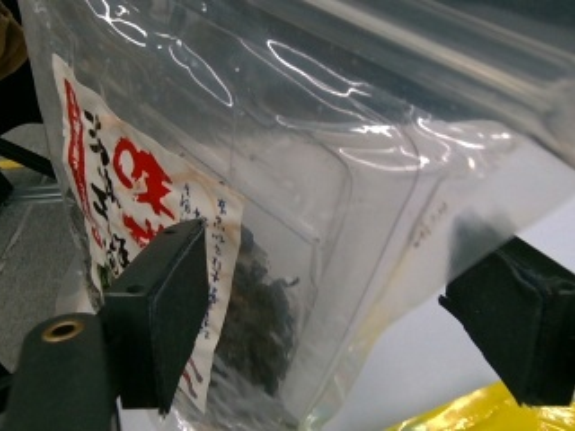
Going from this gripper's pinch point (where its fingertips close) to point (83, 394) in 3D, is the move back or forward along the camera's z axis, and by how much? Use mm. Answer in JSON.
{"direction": "back", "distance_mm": 62}

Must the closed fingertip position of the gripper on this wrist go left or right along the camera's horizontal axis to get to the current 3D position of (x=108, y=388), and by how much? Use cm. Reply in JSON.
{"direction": "left", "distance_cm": 3.4}

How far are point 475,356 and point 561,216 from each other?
15.0cm

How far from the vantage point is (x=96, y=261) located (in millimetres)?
191

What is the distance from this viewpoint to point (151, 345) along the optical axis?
67 millimetres

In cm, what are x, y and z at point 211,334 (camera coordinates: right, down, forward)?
(-2.8, 4.4, 14.4)

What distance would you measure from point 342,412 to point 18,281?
121.4cm

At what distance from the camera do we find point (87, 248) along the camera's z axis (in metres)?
0.195

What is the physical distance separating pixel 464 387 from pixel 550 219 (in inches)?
6.38

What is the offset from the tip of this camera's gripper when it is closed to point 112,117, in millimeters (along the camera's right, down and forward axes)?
(-71, -40, 23)

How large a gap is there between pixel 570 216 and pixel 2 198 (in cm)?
156.2

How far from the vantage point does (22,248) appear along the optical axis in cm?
120.9

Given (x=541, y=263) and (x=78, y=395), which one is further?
(x=541, y=263)

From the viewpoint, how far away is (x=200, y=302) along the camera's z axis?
0.094 m

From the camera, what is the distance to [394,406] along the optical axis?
0.226 m

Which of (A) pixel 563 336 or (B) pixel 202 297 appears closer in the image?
(A) pixel 563 336

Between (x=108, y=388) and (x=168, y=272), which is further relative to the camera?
(x=168, y=272)

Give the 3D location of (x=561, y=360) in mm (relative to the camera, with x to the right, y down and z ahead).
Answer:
(50, 26, 69)

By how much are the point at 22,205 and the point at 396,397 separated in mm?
1468

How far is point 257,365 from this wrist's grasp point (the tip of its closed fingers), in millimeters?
61

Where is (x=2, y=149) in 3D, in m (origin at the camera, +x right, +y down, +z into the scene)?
(-0.875, -0.202, 1.207)

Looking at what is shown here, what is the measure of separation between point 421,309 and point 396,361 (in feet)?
0.137

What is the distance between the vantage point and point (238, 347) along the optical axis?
5.60 inches

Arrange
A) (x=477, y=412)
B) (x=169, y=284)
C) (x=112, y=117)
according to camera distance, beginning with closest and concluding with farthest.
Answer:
(x=169, y=284) < (x=112, y=117) < (x=477, y=412)

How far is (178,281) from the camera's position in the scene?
78mm

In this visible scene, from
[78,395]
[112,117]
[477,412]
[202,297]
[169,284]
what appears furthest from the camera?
[477,412]

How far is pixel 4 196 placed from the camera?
52.19 inches
